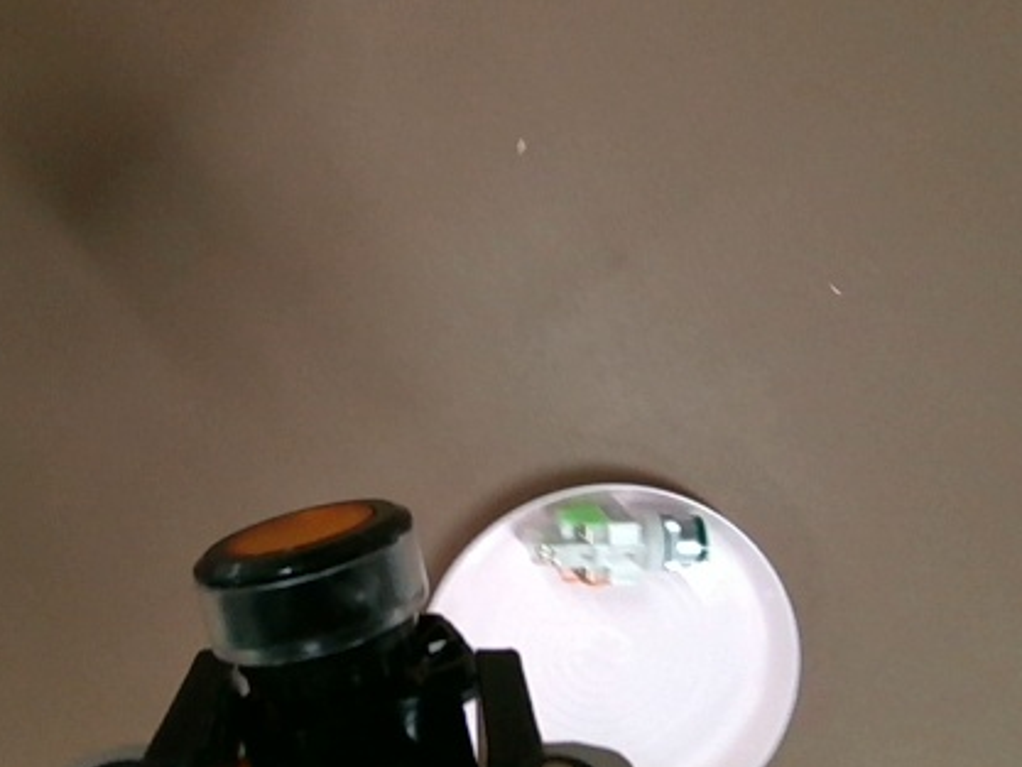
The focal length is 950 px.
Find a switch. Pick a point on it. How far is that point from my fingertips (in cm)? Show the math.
Where the fingertips would meet: at (357, 697), depth ≈ 16.4 cm
Switch: at (310, 581), depth ≈ 14.5 cm
Forward = object depth - fingertip depth = 14.5 - 16.4 = -1.9 cm
Right of the fingertips ≈ -0.6 cm
Down from the fingertips ≈ -2.5 cm
Straight-line distance = √(forward² + right² + down²) = √((-1.9)² + (-0.6)² + (-2.5)²) = 3.2 cm
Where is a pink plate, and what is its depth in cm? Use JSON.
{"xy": [709, 704], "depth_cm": 47.1}
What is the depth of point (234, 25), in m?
0.44
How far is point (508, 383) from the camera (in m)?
0.46
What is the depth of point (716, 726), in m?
0.47
